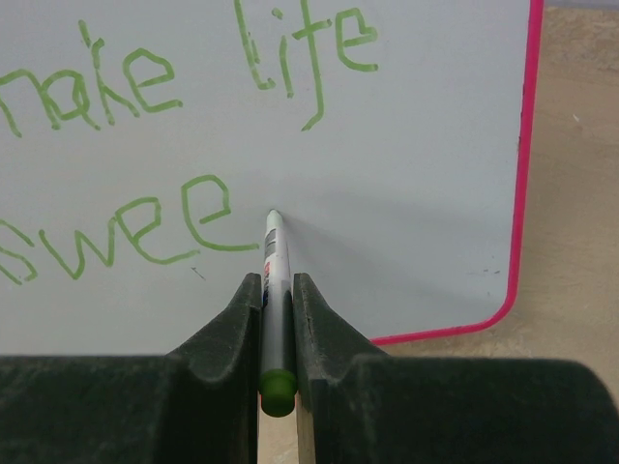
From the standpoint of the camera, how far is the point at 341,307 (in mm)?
248

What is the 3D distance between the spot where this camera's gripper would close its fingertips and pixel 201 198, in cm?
8.7

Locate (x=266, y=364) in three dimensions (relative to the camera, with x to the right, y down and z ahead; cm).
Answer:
(-1.0, 3.1, 9.8)

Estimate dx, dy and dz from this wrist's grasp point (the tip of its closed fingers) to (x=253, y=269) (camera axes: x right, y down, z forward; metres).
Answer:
(-0.020, 0.003, 0.084)

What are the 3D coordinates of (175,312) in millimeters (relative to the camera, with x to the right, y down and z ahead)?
(-79, 48, 243)

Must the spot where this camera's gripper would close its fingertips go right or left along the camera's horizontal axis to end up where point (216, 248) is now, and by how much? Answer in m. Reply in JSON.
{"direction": "left", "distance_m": 0.040}

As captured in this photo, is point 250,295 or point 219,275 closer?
point 250,295

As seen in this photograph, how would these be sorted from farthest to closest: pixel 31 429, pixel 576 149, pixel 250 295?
pixel 576 149 → pixel 250 295 → pixel 31 429

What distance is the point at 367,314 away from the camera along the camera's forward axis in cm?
25.0

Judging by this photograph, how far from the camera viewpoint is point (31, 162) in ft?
0.662

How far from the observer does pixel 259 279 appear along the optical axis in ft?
0.449

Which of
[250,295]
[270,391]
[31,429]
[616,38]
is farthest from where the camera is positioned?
[616,38]

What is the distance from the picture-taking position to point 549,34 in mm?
415

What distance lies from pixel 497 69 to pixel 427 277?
0.112m

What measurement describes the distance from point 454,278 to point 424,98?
104 mm

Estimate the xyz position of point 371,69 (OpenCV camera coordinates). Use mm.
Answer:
(28, -74, 194)

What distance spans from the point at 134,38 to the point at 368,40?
104 mm

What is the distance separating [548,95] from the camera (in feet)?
1.246

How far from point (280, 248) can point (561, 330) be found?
0.715 feet

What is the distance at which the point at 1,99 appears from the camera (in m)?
0.189

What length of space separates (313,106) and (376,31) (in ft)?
0.138

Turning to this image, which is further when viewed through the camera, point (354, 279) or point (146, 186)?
point (354, 279)

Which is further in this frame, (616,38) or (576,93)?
(616,38)

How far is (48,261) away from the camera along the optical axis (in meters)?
0.224

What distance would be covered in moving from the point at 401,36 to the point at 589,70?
295 millimetres

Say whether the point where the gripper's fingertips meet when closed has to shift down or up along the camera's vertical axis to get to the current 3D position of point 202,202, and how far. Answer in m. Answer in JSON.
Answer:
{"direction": "up", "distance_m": 0.033}

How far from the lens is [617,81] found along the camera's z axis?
38.1 centimetres
